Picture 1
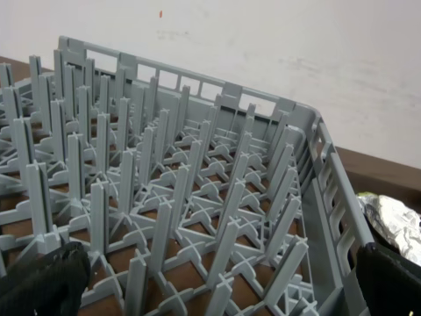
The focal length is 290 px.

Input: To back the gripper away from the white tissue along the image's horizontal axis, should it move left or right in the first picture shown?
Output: left
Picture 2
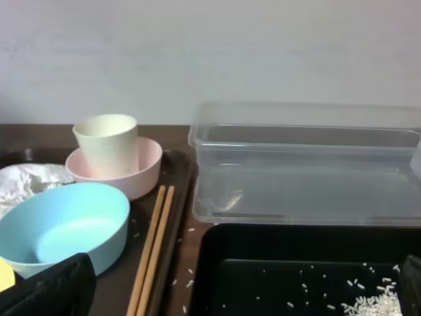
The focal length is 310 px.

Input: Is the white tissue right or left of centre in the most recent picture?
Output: left
